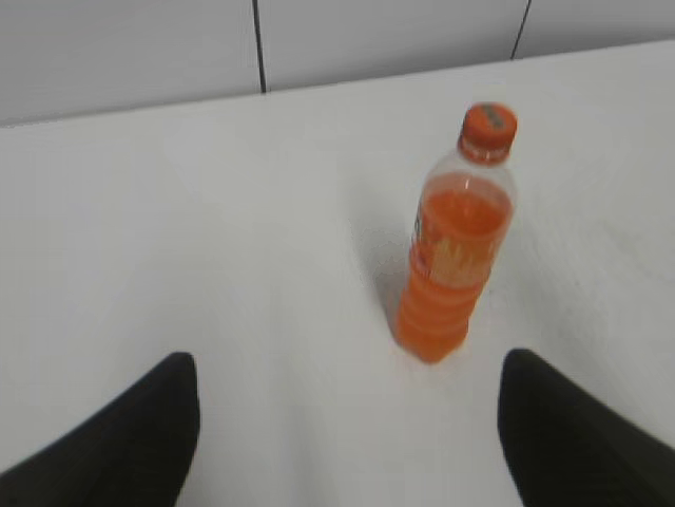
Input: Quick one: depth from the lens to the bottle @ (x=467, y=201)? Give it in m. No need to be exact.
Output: About 0.32 m
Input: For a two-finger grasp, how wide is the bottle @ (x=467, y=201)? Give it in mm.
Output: About 56 mm
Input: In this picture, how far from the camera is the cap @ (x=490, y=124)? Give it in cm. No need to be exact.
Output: About 29 cm
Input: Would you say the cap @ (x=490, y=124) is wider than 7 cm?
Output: No
